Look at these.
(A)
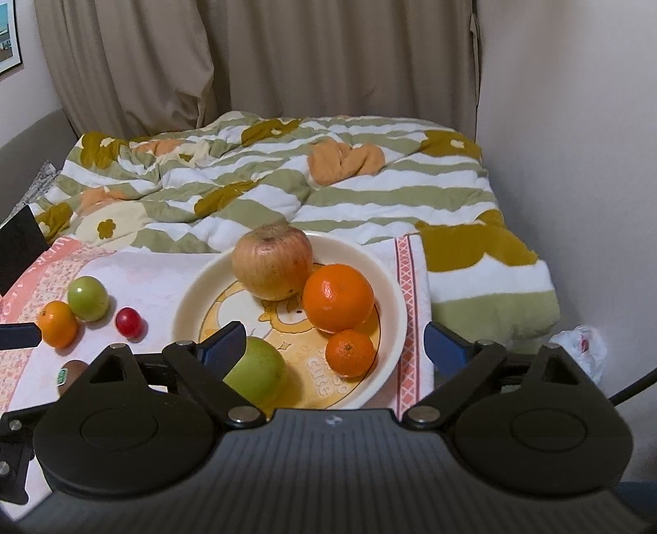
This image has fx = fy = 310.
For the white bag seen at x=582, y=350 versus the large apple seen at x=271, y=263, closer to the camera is the large apple.
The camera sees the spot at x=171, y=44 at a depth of 93.4 centimetres.
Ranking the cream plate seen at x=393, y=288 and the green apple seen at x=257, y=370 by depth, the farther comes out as the cream plate.
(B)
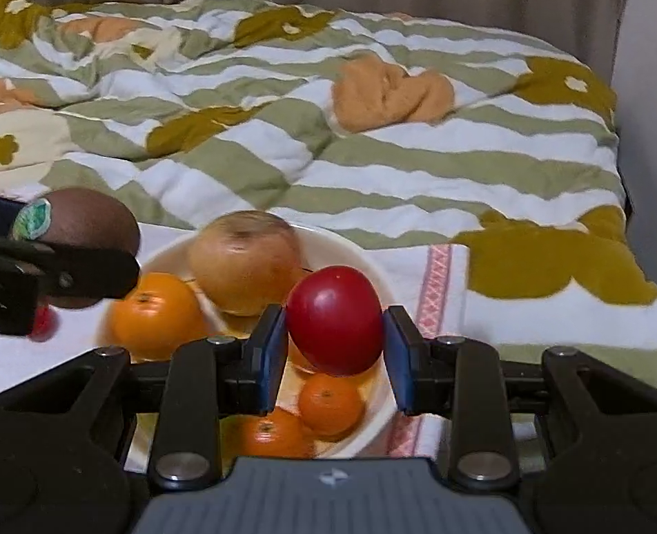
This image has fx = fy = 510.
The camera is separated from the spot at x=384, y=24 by 110.8 centimetres.
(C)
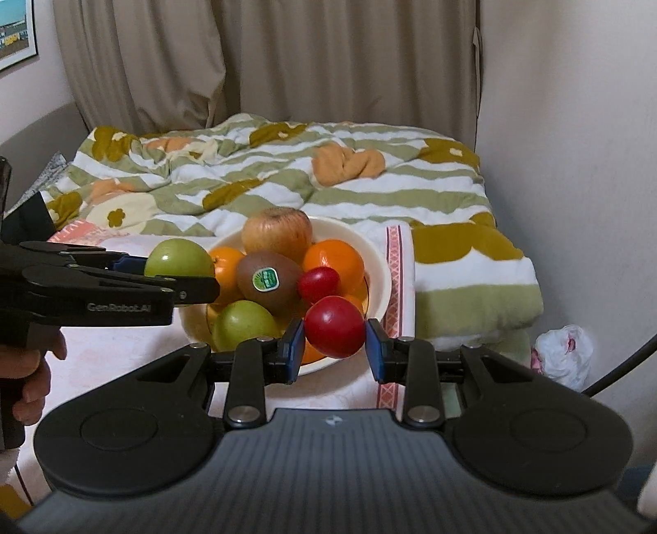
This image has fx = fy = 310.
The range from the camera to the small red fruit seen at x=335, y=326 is 13.5 centimetres.
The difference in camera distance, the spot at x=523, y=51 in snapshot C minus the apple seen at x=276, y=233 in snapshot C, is 33.9 centimetres.
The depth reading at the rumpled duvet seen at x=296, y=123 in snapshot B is 78.5 centimetres.
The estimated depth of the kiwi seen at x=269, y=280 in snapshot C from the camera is 24.8 centimetres.
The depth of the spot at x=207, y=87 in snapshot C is 112.3 centimetres.
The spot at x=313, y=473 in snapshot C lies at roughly 4.2 centimetres from the camera.
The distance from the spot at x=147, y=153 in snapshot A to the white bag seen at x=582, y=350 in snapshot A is 143.0 centimetres.
